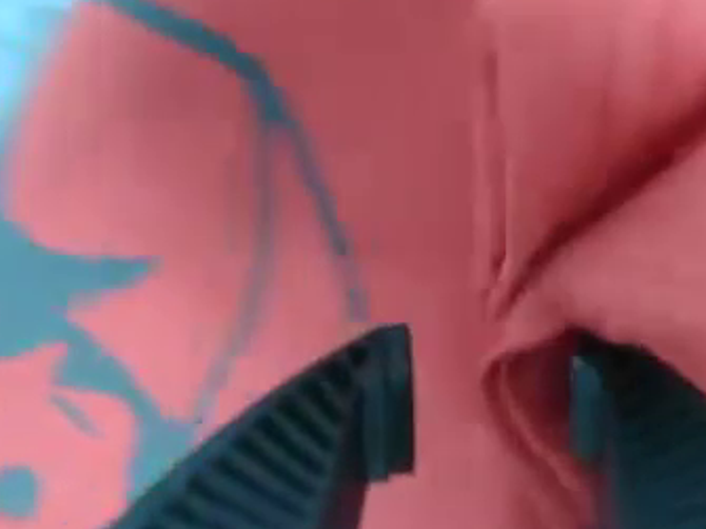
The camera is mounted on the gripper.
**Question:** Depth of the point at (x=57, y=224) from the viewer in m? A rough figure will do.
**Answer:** 0.16 m.

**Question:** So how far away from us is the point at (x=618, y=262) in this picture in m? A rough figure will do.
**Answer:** Close to 0.12 m.

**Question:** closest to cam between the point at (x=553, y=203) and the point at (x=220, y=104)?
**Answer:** The point at (x=553, y=203) is in front.

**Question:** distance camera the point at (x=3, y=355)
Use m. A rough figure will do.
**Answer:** Estimated at 0.17 m.

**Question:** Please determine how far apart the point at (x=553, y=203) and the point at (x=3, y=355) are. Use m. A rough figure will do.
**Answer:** I'd say 0.10 m.

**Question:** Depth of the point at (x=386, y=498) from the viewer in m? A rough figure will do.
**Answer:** Around 0.15 m.

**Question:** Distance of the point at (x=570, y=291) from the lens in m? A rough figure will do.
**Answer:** About 0.13 m.

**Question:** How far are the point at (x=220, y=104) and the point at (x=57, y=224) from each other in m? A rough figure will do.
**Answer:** Just about 0.03 m.

